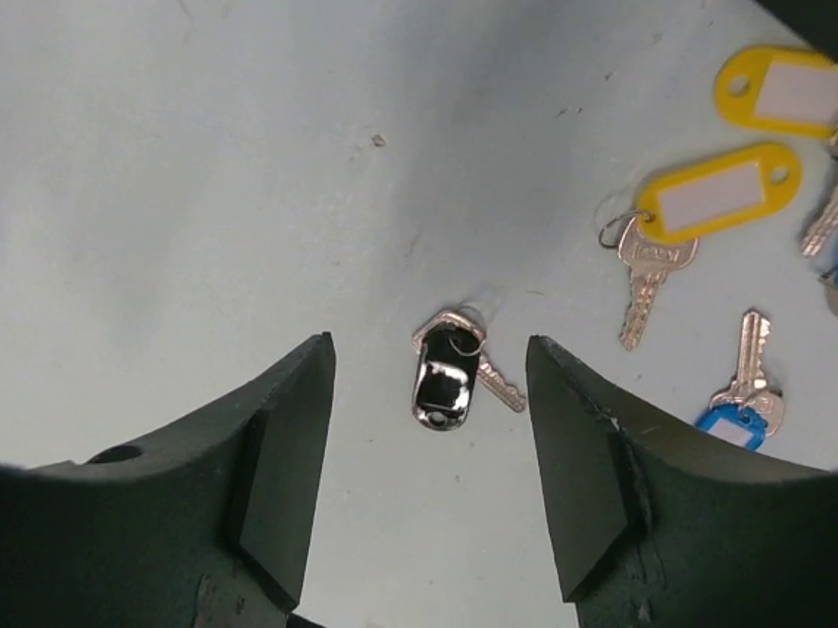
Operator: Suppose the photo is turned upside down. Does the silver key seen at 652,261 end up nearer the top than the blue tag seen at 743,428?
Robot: no
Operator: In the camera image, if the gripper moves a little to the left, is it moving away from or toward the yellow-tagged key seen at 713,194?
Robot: away from
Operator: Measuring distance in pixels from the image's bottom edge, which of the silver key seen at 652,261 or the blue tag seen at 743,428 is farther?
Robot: the silver key
